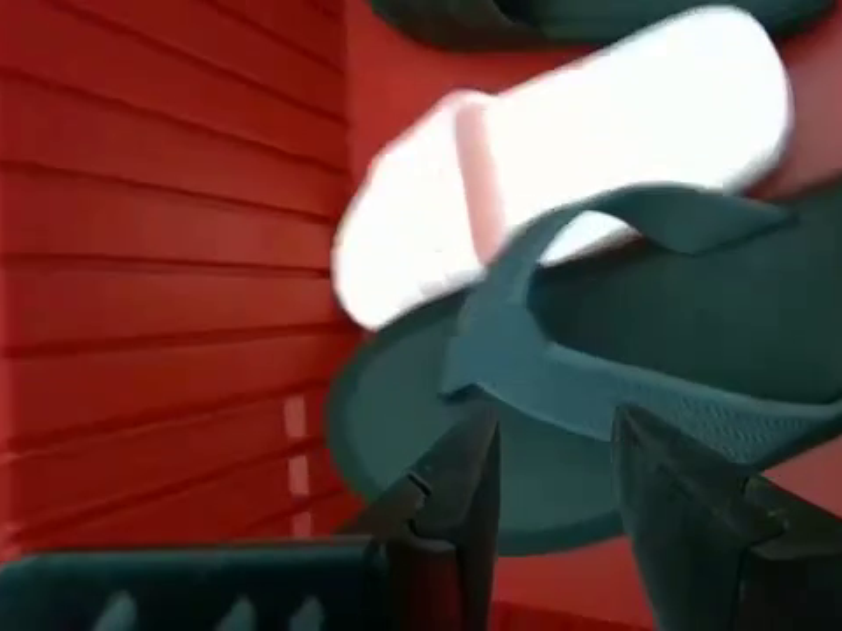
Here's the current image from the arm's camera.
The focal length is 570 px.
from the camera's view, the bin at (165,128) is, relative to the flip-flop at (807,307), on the left.
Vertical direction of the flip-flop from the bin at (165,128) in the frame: down
